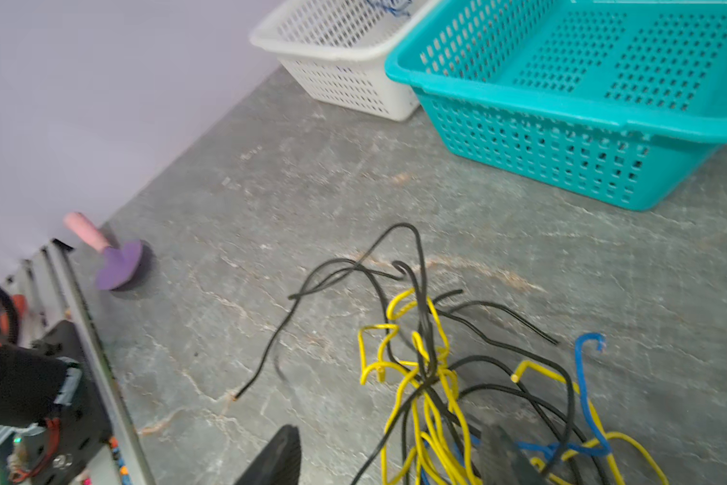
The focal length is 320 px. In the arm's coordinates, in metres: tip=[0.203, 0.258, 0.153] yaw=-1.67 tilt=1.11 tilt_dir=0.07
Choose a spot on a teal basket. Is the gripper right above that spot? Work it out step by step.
Teal basket: at (590, 87)
Going straight down, the gripper lands at: (443, 469)
Gap right in the image: about 0.180 m
Gap up in the image: about 0.315 m
Image right, in the arm's axes = (cos(yaw), sin(yaw)) = (cos(-1.67), sin(-1.67)) = (-0.099, -0.995)
Image up, in the arm's axes = (-sin(yaw), cos(yaw)) = (0.995, -0.099)
Move = gap right * image right + gap up * image up = 0.180 * (-0.099, -0.995) + 0.315 * (0.995, -0.099) = (0.296, -0.210) m
Target = tip + move = (0.203, 0.258) + (0.296, -0.210) = (0.499, 0.048) m
Distance to move = sqrt(0.296^2 + (-0.210)^2) = 0.363 m
Lined up (within 0.02 m)? 0.363 >= 0.02, so no
